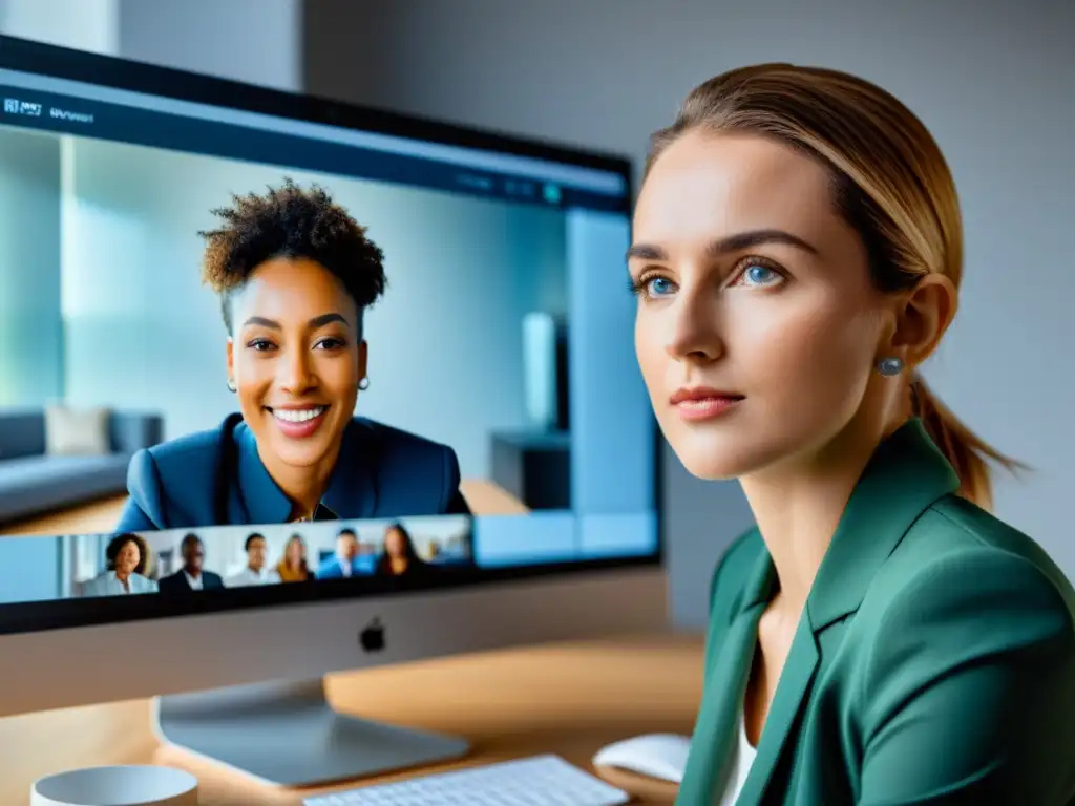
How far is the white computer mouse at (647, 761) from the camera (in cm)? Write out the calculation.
Edge pixels: (594, 756), (683, 775)
Actual size ≈ 7.1 cm
Size in pixels = √((683 − 594)² + (775 − 756)²) = 91 px
Focal length ≈ 1090 px
Distance from the camera = focal length × actual size ÷ size in pixels = 1090 × 7.1 ÷ 91 = 85.0 cm
